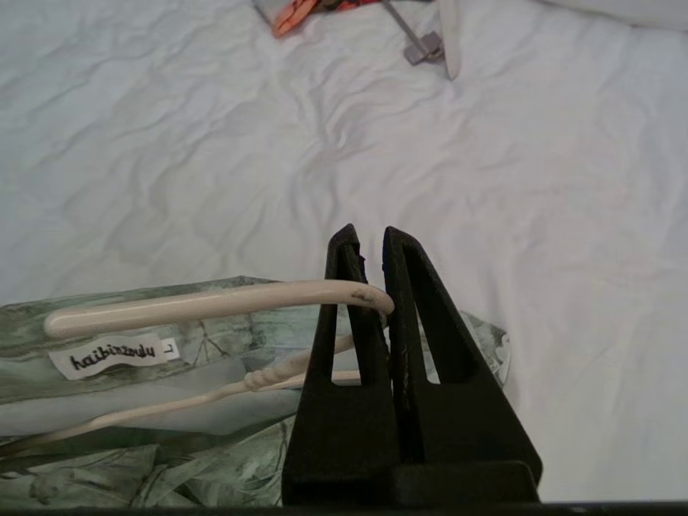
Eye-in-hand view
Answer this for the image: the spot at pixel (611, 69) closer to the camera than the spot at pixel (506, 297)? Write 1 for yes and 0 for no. 0
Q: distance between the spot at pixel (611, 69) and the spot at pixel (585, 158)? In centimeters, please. The estimated distance from the spot at pixel (585, 158) to the spot at pixel (611, 69) is 16.5 cm.
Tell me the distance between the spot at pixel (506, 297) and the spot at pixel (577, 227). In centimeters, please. The real-world distance between the spot at pixel (506, 297) and the spot at pixel (577, 227) is approximately 11.9 cm.
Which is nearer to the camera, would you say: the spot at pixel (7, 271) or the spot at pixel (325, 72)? In the depth comparison of the spot at pixel (7, 271) and the spot at pixel (325, 72), the closer one is the spot at pixel (7, 271).
